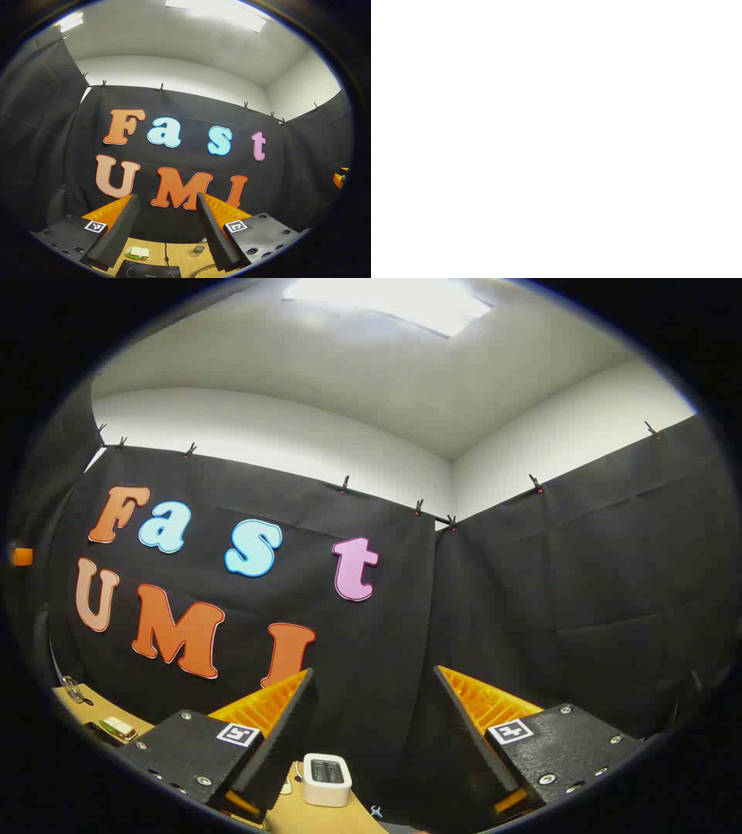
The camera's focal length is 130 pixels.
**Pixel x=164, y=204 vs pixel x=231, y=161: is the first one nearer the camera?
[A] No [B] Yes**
B

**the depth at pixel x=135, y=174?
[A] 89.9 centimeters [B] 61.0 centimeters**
B

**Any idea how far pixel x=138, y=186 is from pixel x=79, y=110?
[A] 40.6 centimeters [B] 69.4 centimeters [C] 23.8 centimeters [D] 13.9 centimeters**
B

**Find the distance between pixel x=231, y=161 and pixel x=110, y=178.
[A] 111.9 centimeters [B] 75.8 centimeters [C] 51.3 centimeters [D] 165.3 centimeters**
B

